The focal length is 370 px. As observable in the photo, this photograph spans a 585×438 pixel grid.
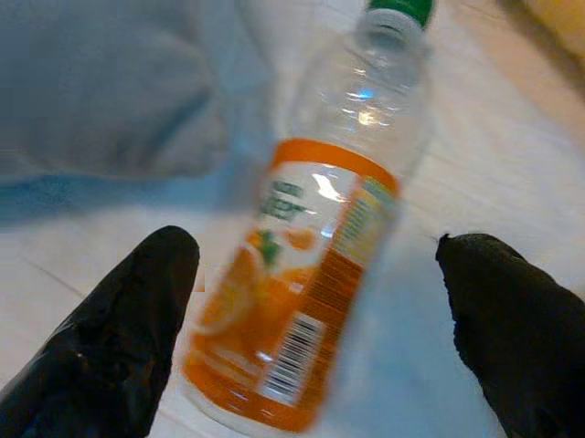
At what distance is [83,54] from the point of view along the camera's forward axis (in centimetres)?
10.5

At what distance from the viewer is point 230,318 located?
0.133 m

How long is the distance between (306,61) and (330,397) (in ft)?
0.507

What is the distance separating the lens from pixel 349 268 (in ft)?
0.430

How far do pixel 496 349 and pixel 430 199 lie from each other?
0.100 m

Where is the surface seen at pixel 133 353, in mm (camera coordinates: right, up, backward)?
(-27, -23, -64)

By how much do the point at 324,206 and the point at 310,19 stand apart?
114mm

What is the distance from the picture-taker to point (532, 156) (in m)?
0.164

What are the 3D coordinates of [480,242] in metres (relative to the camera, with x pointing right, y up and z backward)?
(0.046, -0.006, -0.090)

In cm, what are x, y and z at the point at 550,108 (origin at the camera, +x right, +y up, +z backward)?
(11.6, 4.9, -16.7)

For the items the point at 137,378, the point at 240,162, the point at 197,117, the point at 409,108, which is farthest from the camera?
the point at 240,162

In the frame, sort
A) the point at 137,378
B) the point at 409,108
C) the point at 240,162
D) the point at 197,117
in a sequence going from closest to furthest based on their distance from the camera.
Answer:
the point at 137,378, the point at 197,117, the point at 409,108, the point at 240,162

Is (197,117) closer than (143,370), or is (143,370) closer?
(143,370)

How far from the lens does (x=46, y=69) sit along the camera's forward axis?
105mm

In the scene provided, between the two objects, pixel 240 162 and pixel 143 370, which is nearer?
pixel 143 370

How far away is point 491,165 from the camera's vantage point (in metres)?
0.165

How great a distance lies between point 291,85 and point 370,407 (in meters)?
0.148

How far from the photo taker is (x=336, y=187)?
0.433 ft

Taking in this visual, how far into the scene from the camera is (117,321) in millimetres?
64

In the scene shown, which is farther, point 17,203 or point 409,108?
point 17,203

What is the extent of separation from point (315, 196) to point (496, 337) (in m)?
0.074

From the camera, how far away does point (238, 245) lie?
6.59 inches

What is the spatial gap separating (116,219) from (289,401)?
113 millimetres
